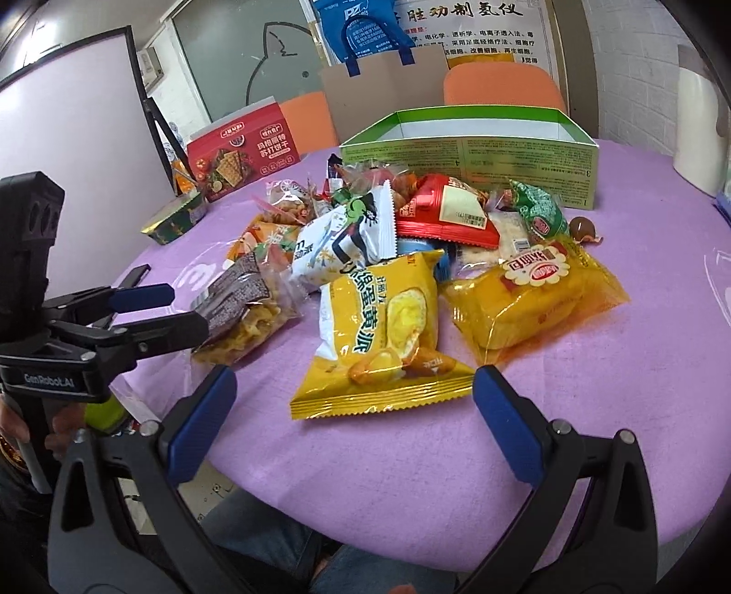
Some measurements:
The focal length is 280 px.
Prompt: How far is the point at x=201, y=226 from me, looking through this camera?
Response: 44.6 centimeters

Prompt: I want to know how far the point at x=504, y=149 is from the camera.
Response: 20.7 centimeters

Prompt: What's the z-distance of the point at x=575, y=424 from the camera?
Response: 9.1 centimeters

Prompt: How far is the point at x=504, y=318 from where the picture was taken?
Response: 11.7 centimeters

